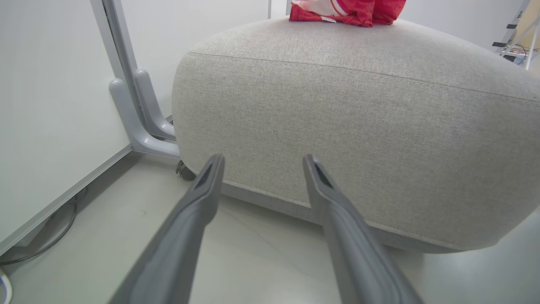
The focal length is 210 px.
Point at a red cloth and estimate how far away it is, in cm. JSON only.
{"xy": [360, 13], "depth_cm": 30.9}
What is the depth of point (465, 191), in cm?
23.6
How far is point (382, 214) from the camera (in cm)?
29.6
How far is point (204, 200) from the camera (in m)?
0.083
